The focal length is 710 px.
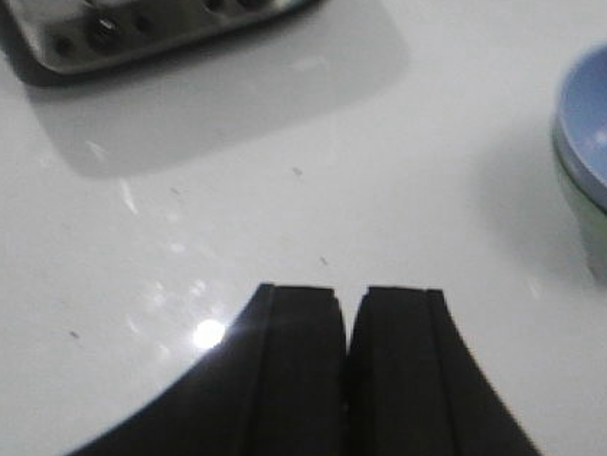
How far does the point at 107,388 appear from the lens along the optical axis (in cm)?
41.6

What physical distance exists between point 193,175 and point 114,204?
0.185 feet

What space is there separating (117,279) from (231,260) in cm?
7.2

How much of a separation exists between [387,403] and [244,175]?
16.28 inches

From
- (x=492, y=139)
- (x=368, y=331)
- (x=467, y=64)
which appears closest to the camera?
(x=368, y=331)

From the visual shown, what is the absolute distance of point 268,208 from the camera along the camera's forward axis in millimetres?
472

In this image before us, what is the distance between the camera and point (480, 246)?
434 millimetres

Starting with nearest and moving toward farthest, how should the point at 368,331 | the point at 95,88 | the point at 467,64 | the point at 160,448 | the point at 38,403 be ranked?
the point at 160,448 → the point at 368,331 → the point at 38,403 → the point at 467,64 → the point at 95,88

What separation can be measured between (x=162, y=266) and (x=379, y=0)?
0.295m

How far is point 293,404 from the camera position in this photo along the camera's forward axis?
87 millimetres

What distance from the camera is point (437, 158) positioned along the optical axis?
0.480 metres

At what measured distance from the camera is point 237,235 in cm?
46.3

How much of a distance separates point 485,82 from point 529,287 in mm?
177

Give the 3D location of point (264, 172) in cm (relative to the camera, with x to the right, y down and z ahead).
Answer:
(-2.7, -3.9, 49.1)

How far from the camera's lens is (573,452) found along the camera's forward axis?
35.9 centimetres

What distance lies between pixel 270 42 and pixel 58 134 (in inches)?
7.02

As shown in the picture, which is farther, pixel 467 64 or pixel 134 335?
pixel 467 64

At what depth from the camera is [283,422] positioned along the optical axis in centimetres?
8.5

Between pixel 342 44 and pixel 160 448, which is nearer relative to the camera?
pixel 160 448

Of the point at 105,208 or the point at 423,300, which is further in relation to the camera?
the point at 105,208

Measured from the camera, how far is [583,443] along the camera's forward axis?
36.0 cm

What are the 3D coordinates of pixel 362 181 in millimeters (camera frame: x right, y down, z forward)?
(40, -32, 477)

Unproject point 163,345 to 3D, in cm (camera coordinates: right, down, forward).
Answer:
(-8.1, 6.8, 42.6)
